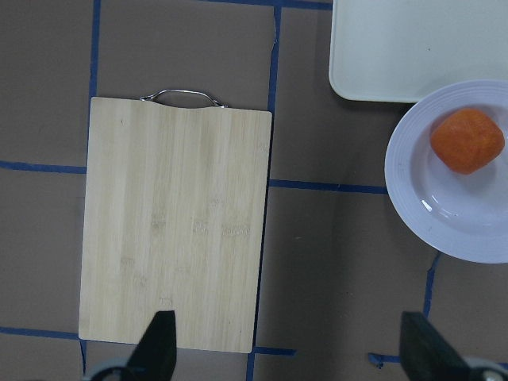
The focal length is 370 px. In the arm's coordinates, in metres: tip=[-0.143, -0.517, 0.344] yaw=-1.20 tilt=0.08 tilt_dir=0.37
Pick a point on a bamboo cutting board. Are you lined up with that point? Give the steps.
Bamboo cutting board: pixel (174, 230)
Where the gripper would land: (267, 225)
Offset right in the image ≈ -0.128 m
Offset up in the image ≈ -0.004 m
Image right, in the arm's axes = (cos(yaw), sin(yaw)) = (cos(-1.20), sin(-1.20)) = (0.362, -0.932)
Image up, in the arm's axes = (-sin(yaw), cos(yaw)) = (0.932, 0.362)
Move = offset right · image right + offset up · image up = -0.128 · (0.362, -0.932) + (-0.004) · (0.932, 0.362) = (-0.050, 0.118) m
New position = tip + move = (-0.143, -0.517) + (-0.050, 0.118) = (-0.193, -0.399) m
Length of the move = √((-0.050)² + 0.118²) = 0.128 m
Lined up (within 0.02 m)? 0.128 ≥ 0.02, so no
